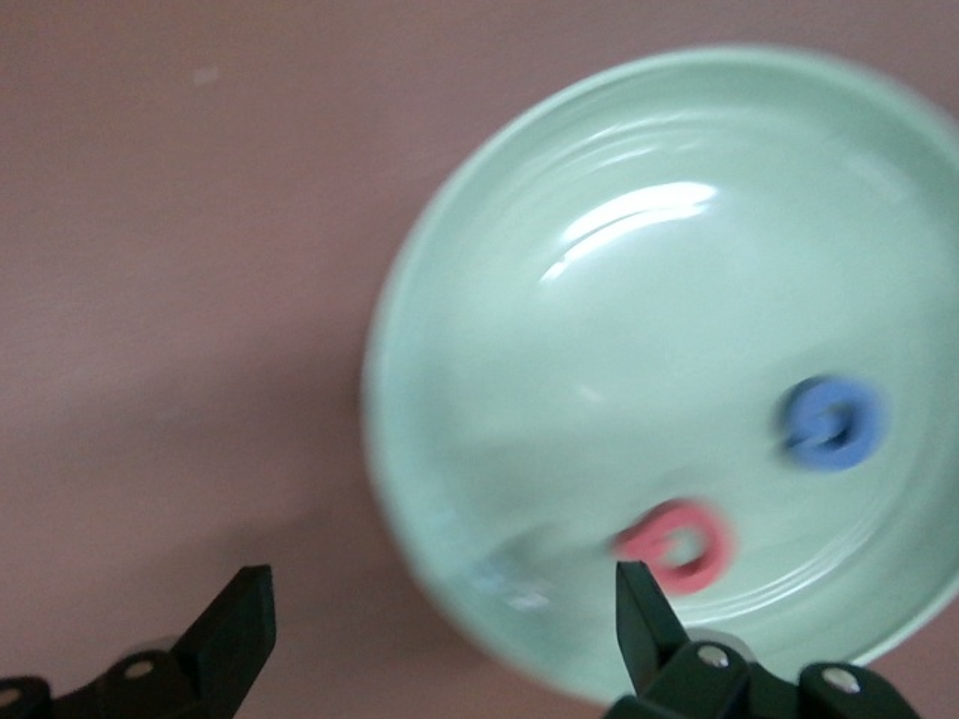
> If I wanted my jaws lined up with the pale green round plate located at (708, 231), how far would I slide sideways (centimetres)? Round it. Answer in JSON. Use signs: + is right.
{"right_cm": 8}
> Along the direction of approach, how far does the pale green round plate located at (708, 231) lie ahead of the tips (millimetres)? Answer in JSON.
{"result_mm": 30}
